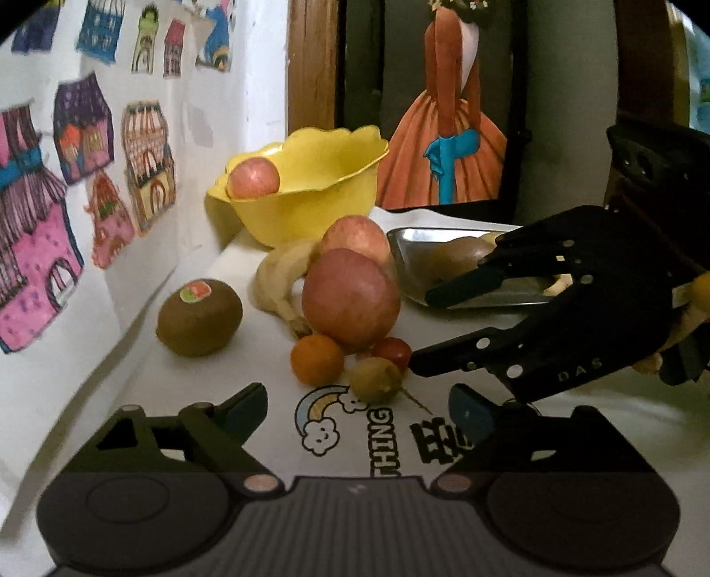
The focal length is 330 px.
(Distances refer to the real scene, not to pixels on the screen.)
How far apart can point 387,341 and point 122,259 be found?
18.4 cm

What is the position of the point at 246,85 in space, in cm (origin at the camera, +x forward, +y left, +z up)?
(41.8, 17.9, 35.8)

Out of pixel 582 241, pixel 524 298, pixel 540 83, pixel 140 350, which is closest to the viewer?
pixel 582 241

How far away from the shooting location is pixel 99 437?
6.4 centimetres

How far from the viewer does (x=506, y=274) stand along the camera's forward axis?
0.653 feet

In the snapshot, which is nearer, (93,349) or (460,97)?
(93,349)

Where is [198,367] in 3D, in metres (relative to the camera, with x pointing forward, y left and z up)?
(0.204, 0.108, -0.040)

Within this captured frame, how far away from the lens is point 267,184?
1.121 ft

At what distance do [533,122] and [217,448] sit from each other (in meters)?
1.702

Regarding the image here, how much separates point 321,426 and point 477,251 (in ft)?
0.730

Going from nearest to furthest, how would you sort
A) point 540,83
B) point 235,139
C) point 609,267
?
1. point 609,267
2. point 235,139
3. point 540,83

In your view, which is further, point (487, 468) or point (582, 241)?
point (582, 241)

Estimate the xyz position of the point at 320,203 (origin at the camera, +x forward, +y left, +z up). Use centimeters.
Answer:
(30.7, 3.6, 10.1)

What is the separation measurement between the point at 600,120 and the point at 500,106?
402 millimetres

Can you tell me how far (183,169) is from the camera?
26.4 centimetres

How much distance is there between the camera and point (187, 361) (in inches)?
8.18

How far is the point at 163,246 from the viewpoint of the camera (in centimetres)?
23.8

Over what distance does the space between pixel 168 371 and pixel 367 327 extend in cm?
13.9

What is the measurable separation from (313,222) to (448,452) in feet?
0.820

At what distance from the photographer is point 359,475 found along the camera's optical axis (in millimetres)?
148

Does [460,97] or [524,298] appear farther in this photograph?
[460,97]

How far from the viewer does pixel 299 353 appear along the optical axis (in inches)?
7.59

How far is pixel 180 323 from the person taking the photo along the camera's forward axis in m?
0.188
